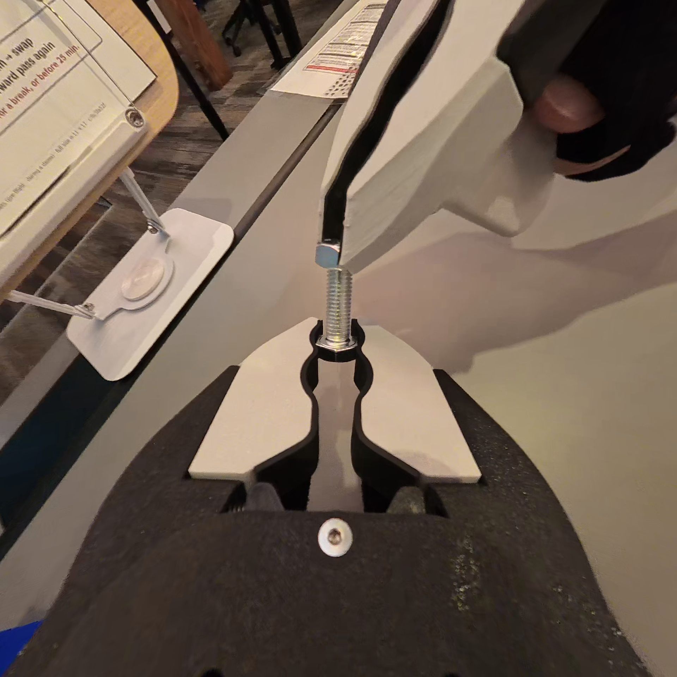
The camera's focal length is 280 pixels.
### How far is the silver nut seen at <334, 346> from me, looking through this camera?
11.0 centimeters

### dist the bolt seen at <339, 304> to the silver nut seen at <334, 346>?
1.6 centimeters

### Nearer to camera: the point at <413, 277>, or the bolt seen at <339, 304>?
The bolt seen at <339, 304>

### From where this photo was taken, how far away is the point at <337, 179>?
9.4 centimeters

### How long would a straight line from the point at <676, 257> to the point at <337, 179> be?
24.9 centimeters

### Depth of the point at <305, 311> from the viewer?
27.1 centimeters

